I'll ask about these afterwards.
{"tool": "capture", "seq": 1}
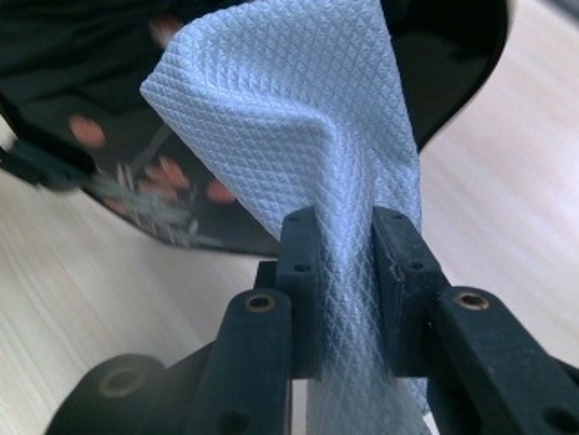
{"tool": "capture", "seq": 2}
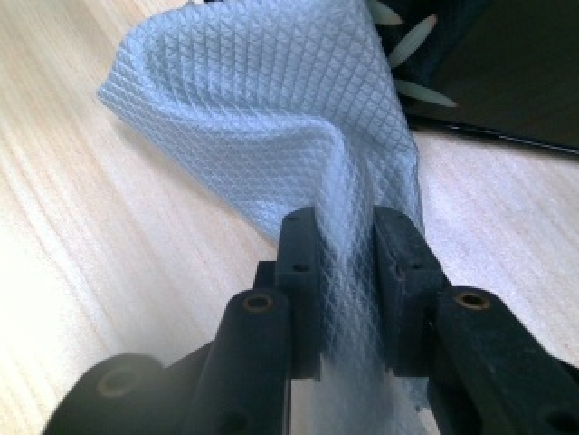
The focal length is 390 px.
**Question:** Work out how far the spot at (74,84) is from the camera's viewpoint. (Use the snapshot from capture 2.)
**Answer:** 0.133 m

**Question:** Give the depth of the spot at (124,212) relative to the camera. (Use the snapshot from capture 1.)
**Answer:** 0.248 m

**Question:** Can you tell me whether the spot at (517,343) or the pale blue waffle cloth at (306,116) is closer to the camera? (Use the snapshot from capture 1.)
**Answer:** The spot at (517,343)

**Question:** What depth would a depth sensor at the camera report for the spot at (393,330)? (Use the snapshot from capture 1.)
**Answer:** 0.075 m

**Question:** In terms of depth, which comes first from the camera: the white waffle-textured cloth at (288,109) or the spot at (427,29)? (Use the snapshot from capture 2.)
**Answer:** The white waffle-textured cloth at (288,109)

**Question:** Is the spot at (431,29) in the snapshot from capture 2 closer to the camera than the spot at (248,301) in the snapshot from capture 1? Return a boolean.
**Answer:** False

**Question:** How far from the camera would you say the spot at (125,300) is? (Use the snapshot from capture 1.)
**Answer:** 0.272 m

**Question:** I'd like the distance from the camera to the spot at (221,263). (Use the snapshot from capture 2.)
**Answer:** 0.120 m

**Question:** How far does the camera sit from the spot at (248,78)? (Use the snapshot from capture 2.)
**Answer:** 0.093 m

